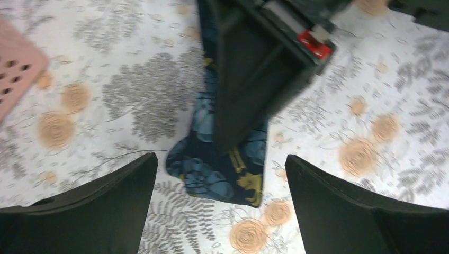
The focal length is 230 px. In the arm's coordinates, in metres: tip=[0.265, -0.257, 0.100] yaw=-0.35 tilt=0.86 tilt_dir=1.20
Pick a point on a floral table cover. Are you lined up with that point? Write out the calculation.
Floral table cover: at (103, 111)
Spot straight below the gripper: (222, 157)
Offset right in the picture ≈ -0.126 m
Offset up in the picture ≈ 0.037 m
Picture right, in the arm's axes = (cos(yaw), sin(yaw)) = (cos(-0.35), sin(-0.35)) = (0.939, -0.343)
Picture up, in the arm's axes = (-sin(yaw), cos(yaw)) = (0.343, 0.939)
Move = offset right × picture right + offset up × picture up = -0.126 × (0.939, -0.343) + 0.037 × (0.343, 0.939) = (-0.106, 0.078) m
Goal = tip + move = (0.265, -0.257) + (-0.106, 0.078) = (0.159, -0.179) m
Distance to move = √((-0.106)² + 0.078²) = 0.132 m
Lined up (within 0.02 m)? 0.132 ≥ 0.02, so no
